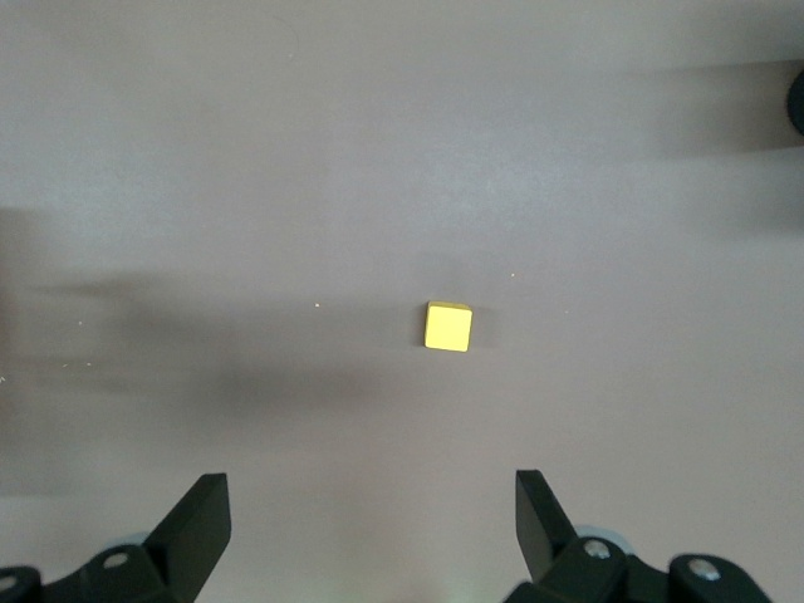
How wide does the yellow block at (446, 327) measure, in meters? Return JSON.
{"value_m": 0.056}
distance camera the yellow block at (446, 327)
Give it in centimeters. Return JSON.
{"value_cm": 56.9}
